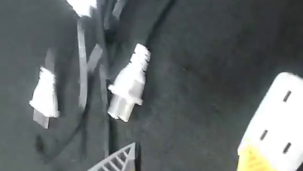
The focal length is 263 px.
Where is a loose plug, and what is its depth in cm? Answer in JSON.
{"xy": [127, 90], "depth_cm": 22.4}
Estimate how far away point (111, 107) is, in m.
0.242
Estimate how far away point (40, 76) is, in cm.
32.4
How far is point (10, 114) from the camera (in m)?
0.379
